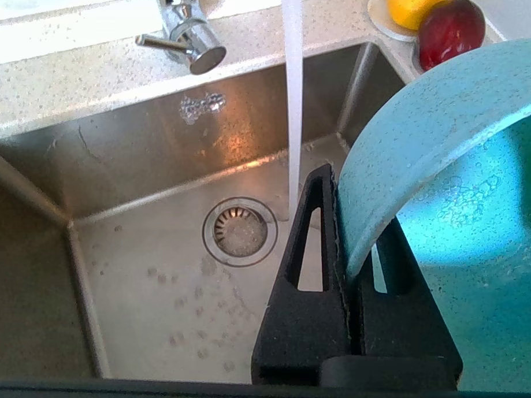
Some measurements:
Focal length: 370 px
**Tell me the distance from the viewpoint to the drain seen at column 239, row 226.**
It's about 23.4 inches away.

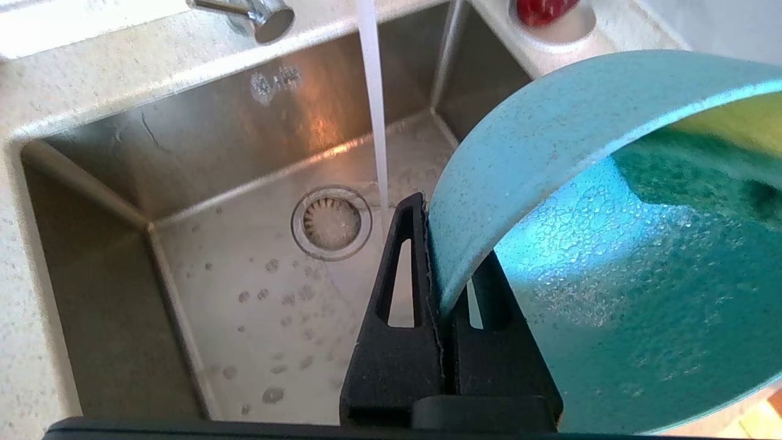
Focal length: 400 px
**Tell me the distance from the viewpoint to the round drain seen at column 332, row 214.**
It's about 23.0 inches away.

